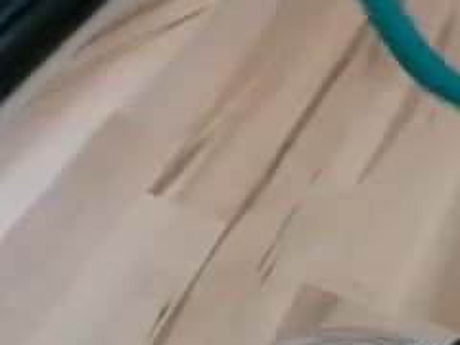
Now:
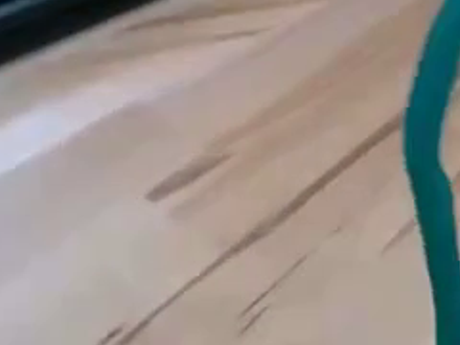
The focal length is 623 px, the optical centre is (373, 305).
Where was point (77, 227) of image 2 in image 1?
[106, 233]
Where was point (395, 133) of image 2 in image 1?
[344, 73]
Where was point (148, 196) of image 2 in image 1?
[152, 191]
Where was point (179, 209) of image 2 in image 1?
[181, 195]
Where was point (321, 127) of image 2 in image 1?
[277, 87]
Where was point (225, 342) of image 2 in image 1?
[252, 293]
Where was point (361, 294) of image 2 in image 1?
[349, 225]
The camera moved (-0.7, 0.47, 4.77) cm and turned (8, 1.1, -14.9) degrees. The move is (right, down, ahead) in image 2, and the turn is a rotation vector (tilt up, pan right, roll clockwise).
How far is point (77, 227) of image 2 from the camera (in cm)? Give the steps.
Match in image 1: (106, 233)
Lens distortion: small
Corrected for the turn = (106, 233) rotated by (-8, -1.1, 14.9) degrees = (112, 252)
Parallax in x = 112 − 77 = 35 px
Pixels from centre = 112 − 373 = -261 px
Depth = (focal length × move right − pixels from centre × move ahead) ÷ parallax = (623 × (-0.7) − (-261) × 4.77) ÷ 35 = (-436.1 − (-1244.97)) ÷ 35 = 808.87 ÷ 35 = 23.1 cm
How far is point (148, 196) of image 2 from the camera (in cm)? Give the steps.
Match in image 1: (152, 191)
Lens distortion: small
Corrected for the turn = (152, 191) rotated by (-8, -1.1, 14.9) degrees = (169, 224)
Parallax in y = 224 − 196 = 28 px
Pixels from centre = 224 − 305 = -81 px
Depth = (focal length × move down − pixels from centre × move ahead) ÷ parallax = (623 × 0.47 − (-81) × 4.77) ÷ 28 = (292.81 − (-386.37)) ÷ 28 = 679.18 ÷ 28 = 24.3 cm
